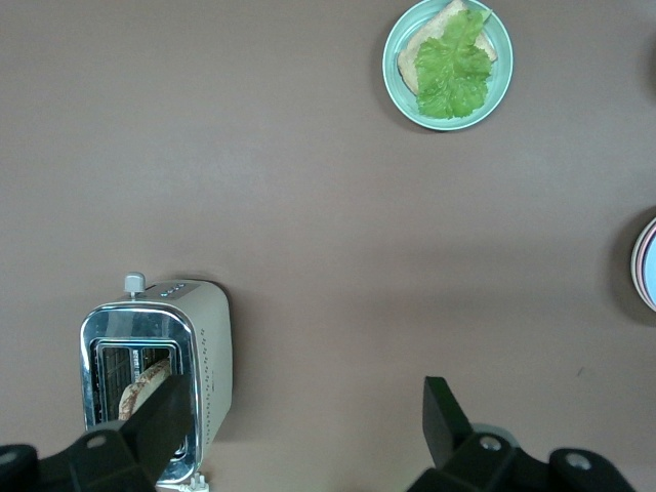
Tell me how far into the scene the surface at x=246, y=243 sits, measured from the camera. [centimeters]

roughly 66.2 centimeters

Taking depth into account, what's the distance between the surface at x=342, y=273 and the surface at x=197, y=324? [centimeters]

roughly 24.9 centimeters

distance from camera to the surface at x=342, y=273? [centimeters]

roughly 66.5 centimeters

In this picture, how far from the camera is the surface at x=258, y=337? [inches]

roughly 26.8 inches

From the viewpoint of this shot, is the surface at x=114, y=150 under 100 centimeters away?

yes

